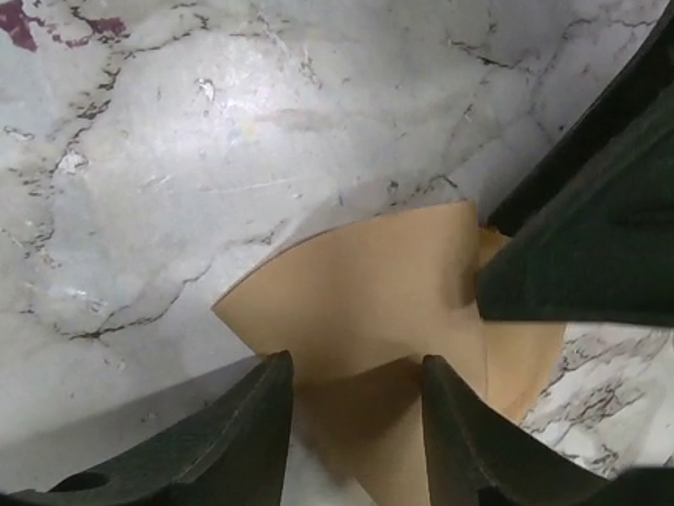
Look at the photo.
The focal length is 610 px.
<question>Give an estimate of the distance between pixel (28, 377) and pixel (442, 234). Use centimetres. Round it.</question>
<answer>About 11 centimetres</answer>
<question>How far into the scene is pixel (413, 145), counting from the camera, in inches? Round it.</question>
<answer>About 7 inches</answer>
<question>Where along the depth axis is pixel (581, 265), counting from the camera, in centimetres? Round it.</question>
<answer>About 13 centimetres</answer>
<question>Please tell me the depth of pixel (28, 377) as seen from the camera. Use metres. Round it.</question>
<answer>About 0.13 metres</answer>
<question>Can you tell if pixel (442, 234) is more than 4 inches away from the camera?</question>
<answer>Yes</answer>
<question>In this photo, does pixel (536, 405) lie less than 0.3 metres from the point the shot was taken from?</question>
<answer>Yes</answer>
